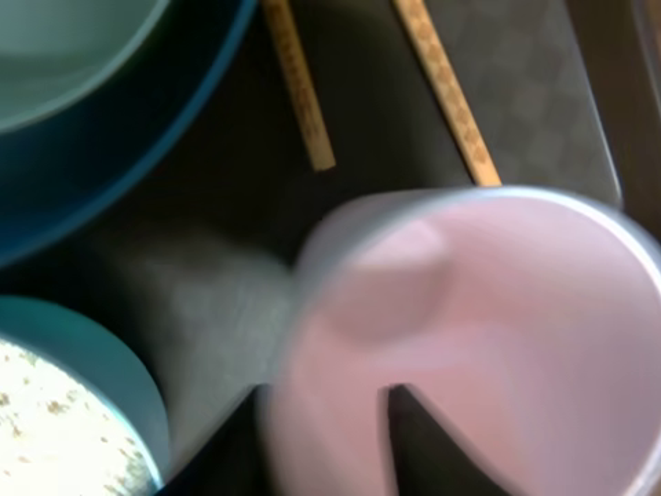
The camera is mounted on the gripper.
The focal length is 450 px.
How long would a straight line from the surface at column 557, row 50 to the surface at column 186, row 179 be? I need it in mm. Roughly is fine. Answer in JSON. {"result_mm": 128}
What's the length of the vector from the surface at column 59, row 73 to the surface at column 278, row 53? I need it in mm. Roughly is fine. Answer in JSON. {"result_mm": 65}
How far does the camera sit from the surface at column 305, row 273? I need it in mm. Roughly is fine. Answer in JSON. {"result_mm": 152}
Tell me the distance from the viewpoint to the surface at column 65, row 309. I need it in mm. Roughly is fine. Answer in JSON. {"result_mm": 142}
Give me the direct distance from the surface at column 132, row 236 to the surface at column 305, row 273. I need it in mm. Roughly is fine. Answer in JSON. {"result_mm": 57}
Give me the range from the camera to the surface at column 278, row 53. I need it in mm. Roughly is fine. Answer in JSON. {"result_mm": 134}
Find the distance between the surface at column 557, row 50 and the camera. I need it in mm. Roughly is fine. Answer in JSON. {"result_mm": 147}
